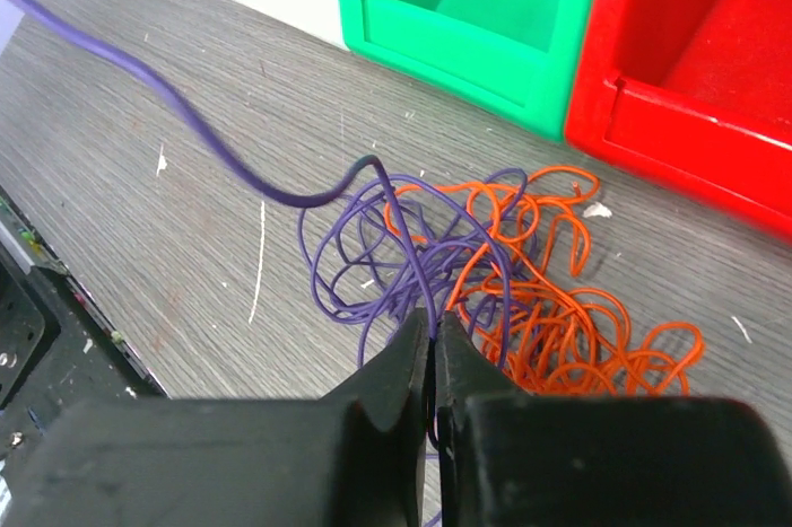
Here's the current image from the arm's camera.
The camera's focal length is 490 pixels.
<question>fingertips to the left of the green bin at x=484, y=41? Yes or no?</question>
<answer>Yes.</answer>
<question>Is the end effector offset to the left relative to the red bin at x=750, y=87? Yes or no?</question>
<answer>Yes.</answer>
